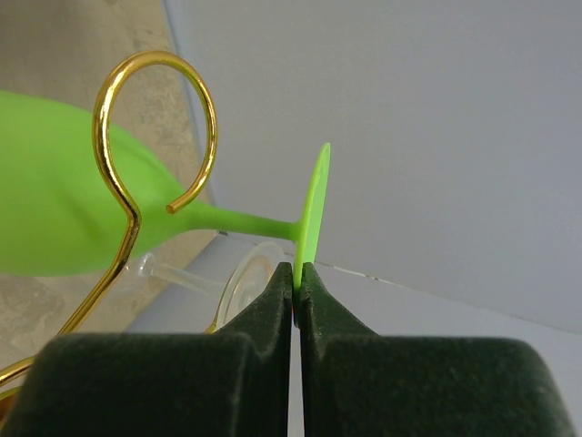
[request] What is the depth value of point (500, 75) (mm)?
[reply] 370mm
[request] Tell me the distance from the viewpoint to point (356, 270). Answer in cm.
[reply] 63.6cm
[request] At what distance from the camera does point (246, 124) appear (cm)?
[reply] 54.3cm
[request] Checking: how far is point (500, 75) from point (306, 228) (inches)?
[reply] 13.8in
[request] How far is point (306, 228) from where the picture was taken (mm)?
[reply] 136mm
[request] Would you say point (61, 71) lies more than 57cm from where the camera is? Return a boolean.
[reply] false
